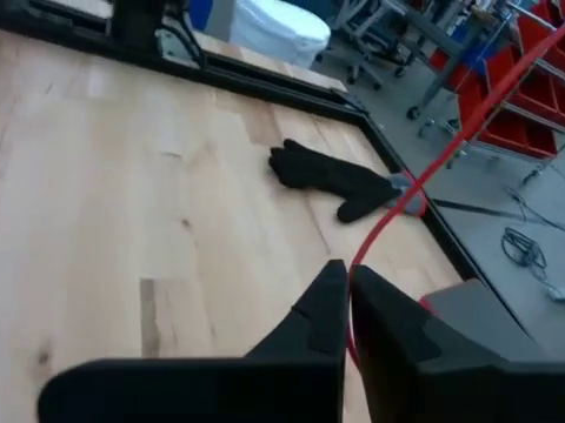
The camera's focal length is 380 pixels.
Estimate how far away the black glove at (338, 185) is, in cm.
46.0
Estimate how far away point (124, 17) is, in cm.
44.4
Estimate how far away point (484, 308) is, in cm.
33.7
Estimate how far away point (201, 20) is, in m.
1.681
